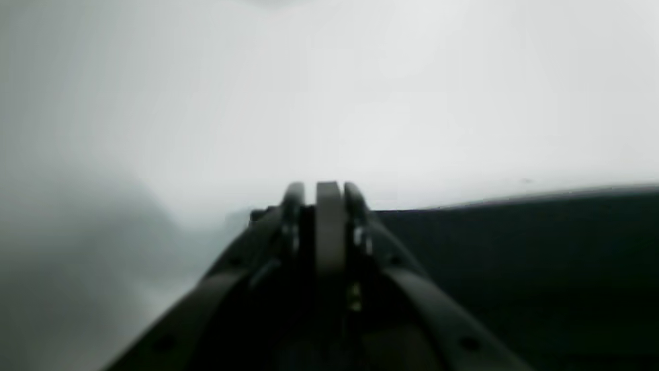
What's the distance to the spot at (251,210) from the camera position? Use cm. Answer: 22.8
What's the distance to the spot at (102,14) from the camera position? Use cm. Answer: 27.0
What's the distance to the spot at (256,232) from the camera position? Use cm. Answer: 9.7
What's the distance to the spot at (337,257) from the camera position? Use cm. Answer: 10.1
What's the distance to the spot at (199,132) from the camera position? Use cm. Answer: 24.4
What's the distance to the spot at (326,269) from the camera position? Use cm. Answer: 10.0
